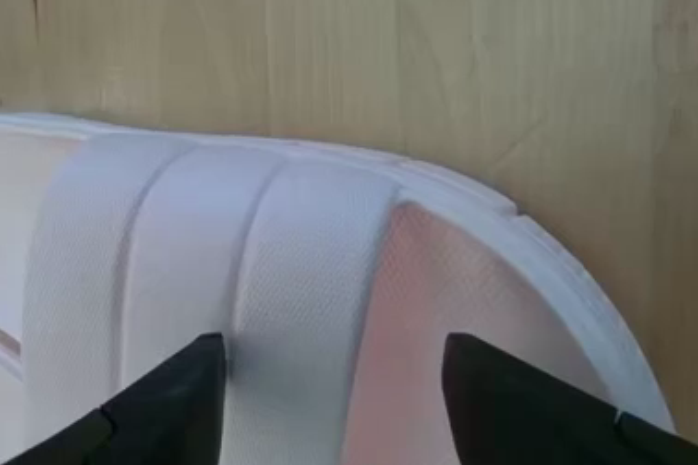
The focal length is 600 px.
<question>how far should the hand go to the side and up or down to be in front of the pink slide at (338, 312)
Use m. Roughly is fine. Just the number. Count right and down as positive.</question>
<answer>0.00, -0.01</answer>
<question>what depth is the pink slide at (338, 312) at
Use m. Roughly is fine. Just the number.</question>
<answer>0.11</answer>
